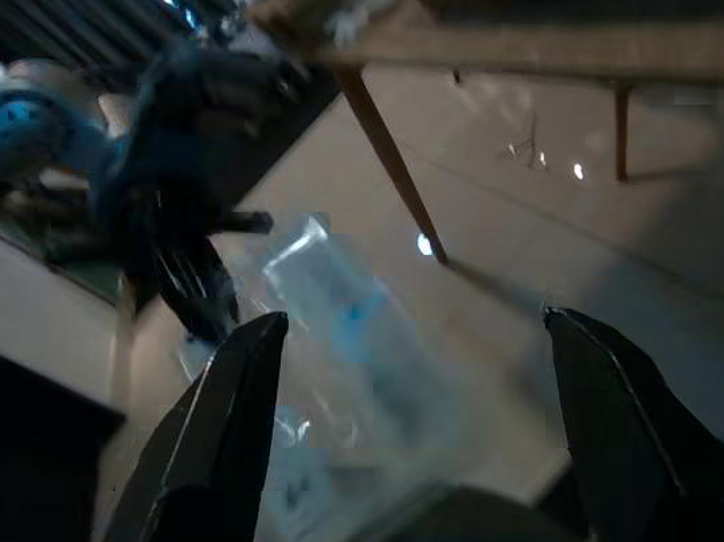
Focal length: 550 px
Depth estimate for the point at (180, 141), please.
Roughly 0.285 metres.

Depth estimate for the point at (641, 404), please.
Roughly 0.074 metres.

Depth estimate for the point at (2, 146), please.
Roughly 0.326 metres.

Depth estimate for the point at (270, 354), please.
Roughly 0.098 metres.

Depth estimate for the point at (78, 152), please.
Roughly 0.334 metres.

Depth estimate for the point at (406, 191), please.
Roughly 1.146 metres.

